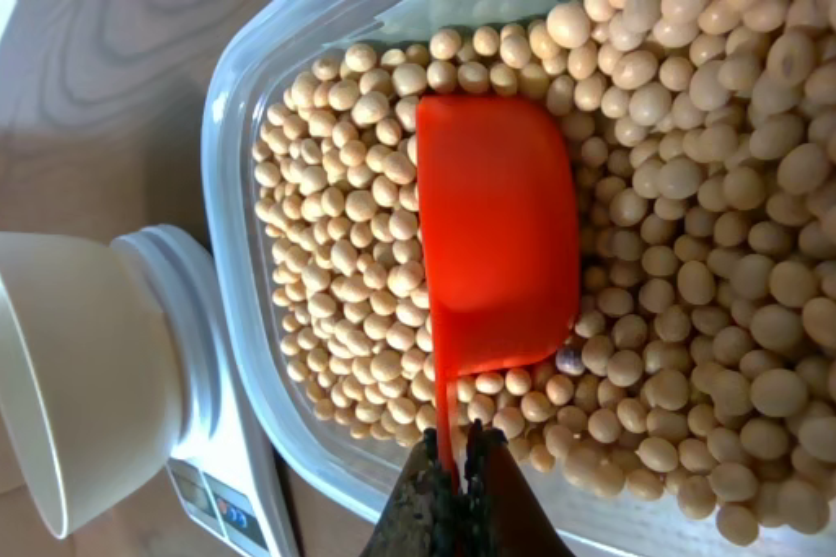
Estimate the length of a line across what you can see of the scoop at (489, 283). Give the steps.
Real size ≈ 2.8 cm
Edges: (429, 288), (576, 276)
Size in the image = √((576 - 429)² + (288 - 276)²) = 147 px
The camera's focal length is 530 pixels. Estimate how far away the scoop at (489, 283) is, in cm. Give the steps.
Depth = focal length · real size / size in the image = 530 · 2.8 / 147 = 10.1 cm
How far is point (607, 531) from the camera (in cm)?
10.1
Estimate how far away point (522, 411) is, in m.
0.113
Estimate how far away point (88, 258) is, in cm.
26.8
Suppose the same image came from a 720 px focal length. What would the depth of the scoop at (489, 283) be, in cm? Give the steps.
Depth = focal length · real size / size in the image = 720 · 2.8 / 147 = 13.7 cm
